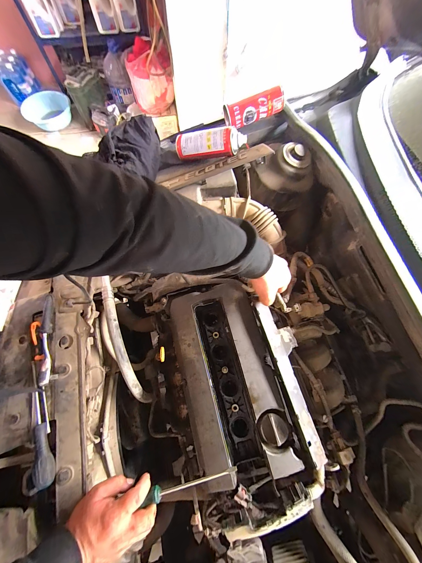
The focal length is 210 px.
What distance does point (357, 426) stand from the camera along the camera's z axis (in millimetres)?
494

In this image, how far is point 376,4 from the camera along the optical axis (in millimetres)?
431

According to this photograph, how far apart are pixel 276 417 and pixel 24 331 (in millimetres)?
593

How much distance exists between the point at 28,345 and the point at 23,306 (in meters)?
0.097

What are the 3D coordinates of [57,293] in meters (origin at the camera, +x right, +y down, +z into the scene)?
(-0.379, 0.031, 0.520)

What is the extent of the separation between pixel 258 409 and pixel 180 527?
2.524ft

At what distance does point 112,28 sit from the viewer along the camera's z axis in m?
1.446

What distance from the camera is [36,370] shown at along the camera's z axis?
1.471ft

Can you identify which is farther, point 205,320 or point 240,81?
point 240,81

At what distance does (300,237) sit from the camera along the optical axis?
2.777 feet

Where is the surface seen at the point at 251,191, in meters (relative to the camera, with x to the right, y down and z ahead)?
(0.119, -0.264, 0.631)

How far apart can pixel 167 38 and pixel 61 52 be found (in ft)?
3.311

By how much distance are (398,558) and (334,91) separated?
110.2 cm

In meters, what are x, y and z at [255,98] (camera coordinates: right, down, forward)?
(0.119, -0.489, 0.574)

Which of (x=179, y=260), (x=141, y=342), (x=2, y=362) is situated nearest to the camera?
(x=179, y=260)

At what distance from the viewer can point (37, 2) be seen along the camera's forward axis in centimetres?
127.8

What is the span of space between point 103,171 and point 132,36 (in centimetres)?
202.5

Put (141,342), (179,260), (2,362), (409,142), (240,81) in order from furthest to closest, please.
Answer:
(240,81), (141,342), (409,142), (2,362), (179,260)

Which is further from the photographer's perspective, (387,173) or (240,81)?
(240,81)

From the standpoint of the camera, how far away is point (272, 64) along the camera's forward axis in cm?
128.2

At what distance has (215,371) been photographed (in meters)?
0.525

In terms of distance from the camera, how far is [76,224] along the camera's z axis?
0.195 m

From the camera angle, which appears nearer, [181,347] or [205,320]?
[181,347]
